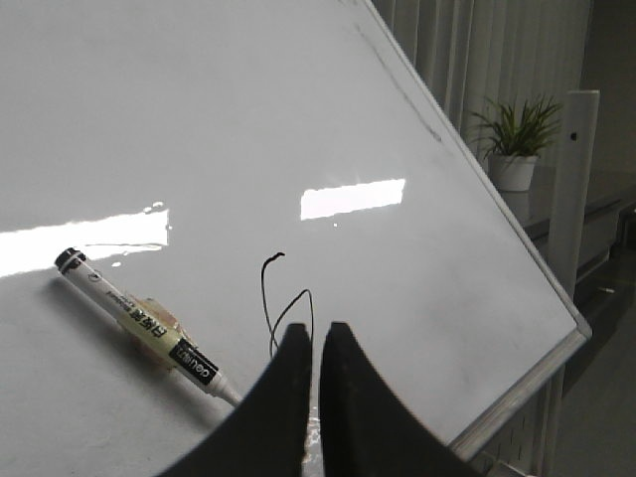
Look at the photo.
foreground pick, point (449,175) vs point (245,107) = Point (245,107)
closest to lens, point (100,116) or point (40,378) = Point (40,378)
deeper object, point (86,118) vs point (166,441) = Point (86,118)
